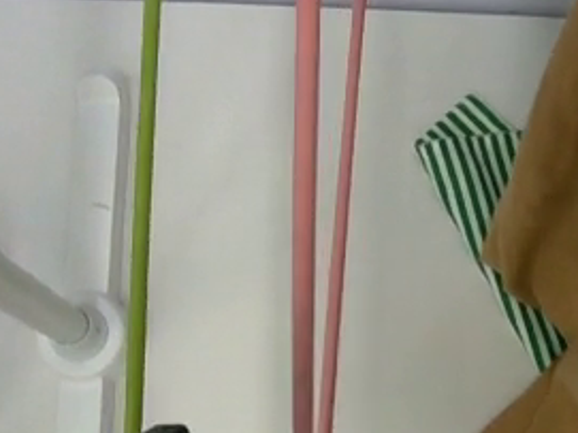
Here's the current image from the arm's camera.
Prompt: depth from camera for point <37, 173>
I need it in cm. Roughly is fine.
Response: Approx. 62 centimeters

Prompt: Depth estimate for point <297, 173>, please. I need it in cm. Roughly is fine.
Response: Approx. 59 centimeters

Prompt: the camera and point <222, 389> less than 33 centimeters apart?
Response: No

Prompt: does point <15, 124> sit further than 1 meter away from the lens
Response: No

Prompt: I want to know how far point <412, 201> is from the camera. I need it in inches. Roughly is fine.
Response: Approx. 23 inches

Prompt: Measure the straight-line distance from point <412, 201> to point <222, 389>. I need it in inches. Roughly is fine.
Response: Approx. 7 inches

